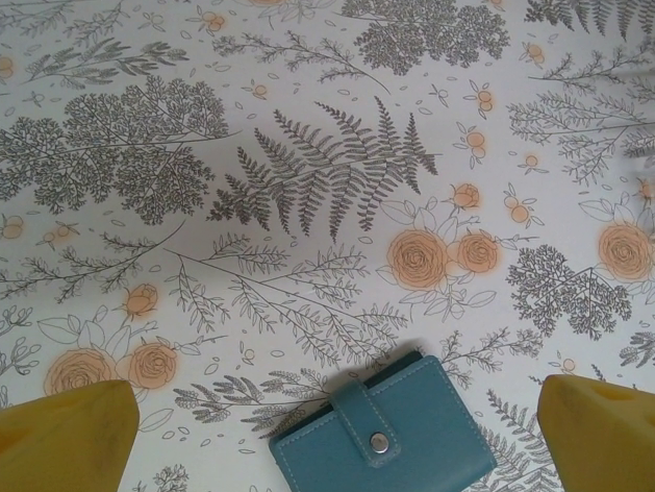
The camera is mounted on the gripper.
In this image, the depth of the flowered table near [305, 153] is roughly 27.7 cm.
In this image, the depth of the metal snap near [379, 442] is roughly 21.2 cm.
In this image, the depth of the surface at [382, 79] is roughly 29.5 cm.
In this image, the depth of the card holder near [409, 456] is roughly 21.5 cm.
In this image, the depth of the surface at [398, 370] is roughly 23.8 cm.
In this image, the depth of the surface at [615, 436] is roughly 6.9 cm.
